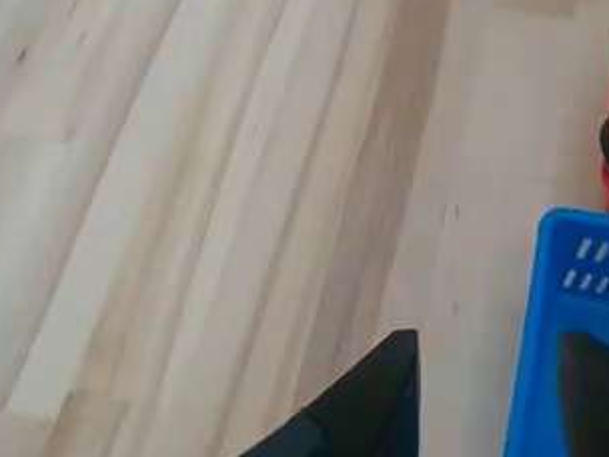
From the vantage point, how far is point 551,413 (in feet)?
0.809

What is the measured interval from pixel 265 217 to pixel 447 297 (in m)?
0.092

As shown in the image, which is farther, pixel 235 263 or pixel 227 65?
pixel 227 65

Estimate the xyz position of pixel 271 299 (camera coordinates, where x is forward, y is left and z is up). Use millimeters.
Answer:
(291, 13, -31)

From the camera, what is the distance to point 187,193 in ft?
1.049

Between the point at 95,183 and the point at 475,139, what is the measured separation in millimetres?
181

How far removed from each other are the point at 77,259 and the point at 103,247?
0.012 m

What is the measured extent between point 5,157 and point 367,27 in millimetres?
188

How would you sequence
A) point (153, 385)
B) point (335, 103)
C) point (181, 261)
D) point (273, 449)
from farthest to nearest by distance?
point (335, 103) > point (181, 261) > point (153, 385) > point (273, 449)

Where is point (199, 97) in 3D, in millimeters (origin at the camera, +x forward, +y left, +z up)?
(342, 50, 65)

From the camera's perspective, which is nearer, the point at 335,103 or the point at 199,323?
the point at 199,323

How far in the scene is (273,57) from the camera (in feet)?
1.136

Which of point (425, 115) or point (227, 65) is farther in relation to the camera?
point (227, 65)

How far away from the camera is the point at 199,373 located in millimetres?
283

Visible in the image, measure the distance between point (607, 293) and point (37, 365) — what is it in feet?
0.793

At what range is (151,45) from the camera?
1.182ft

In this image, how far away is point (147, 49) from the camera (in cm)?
36.0

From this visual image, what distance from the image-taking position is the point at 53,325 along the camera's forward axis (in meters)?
0.302

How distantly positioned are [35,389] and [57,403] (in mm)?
12

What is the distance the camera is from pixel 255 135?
328mm

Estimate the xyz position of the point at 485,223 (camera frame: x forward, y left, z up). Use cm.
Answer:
(28.9, -8.3, 0.2)

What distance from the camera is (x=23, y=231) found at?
0.324 m

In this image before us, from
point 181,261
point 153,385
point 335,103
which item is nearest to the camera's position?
point 153,385
